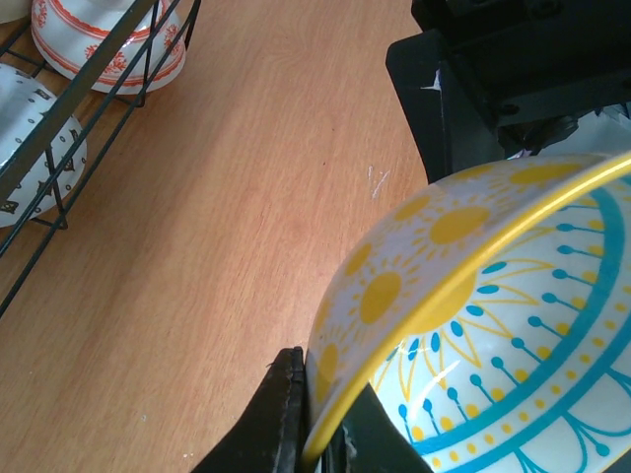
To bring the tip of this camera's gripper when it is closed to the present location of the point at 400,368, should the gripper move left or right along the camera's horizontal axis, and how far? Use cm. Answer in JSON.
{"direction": "right", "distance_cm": 3.0}

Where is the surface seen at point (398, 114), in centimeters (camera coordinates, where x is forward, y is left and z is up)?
(47.3, -10.6, 14.6)

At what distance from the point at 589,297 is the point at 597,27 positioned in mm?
82

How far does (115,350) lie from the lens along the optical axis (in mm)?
268

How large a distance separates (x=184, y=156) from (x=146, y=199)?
5.4cm

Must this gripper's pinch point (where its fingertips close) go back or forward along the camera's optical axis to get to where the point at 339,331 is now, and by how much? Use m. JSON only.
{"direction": "back", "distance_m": 0.027}

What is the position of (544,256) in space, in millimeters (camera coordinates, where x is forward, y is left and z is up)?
(121, -73, -7)

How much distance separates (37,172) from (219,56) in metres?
0.228

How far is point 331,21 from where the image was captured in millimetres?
487

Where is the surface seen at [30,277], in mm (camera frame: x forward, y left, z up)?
(263, 194, -30)

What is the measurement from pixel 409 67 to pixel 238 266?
23.6cm

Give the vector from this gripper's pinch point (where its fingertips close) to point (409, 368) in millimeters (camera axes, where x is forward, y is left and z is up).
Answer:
(38, -33, -13)

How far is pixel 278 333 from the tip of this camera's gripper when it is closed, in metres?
0.229

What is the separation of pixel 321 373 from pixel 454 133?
85mm

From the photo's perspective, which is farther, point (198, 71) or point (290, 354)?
point (198, 71)

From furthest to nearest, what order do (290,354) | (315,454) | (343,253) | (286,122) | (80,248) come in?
(286,122)
(343,253)
(80,248)
(290,354)
(315,454)

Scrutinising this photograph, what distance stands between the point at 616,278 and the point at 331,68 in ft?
1.338

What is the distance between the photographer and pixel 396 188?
0.428 metres

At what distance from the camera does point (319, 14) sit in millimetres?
483

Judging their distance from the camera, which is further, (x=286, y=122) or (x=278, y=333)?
(x=286, y=122)

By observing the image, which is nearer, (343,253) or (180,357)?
(180,357)

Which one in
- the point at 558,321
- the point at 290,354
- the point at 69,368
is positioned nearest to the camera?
the point at 290,354

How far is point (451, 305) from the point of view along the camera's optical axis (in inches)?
5.28

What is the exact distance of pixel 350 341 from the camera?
0.062 m

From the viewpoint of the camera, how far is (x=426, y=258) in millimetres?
63

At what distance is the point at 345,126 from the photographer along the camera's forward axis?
0.431 metres

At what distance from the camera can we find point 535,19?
113 mm
